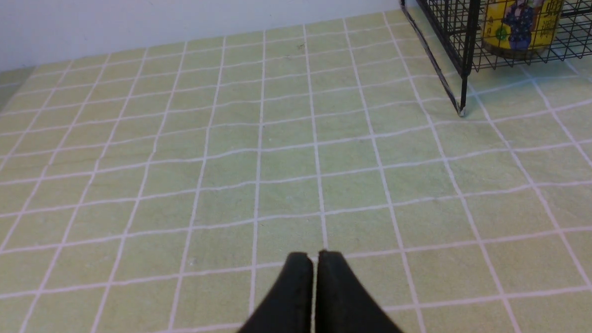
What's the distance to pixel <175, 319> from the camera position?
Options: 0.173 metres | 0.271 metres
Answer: 0.271 metres
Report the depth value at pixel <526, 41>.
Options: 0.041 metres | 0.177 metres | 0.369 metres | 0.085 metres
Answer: 0.369 metres
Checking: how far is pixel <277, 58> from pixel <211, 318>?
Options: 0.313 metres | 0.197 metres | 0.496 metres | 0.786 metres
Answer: 0.313 metres
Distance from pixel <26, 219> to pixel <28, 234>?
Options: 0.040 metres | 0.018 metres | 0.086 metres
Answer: 0.018 metres
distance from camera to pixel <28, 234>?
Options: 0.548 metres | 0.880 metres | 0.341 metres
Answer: 0.341 metres
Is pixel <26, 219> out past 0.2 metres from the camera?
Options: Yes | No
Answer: Yes
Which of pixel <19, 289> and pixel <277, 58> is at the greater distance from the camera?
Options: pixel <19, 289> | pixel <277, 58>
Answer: pixel <277, 58>
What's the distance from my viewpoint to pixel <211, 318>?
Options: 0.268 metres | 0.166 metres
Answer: 0.268 metres
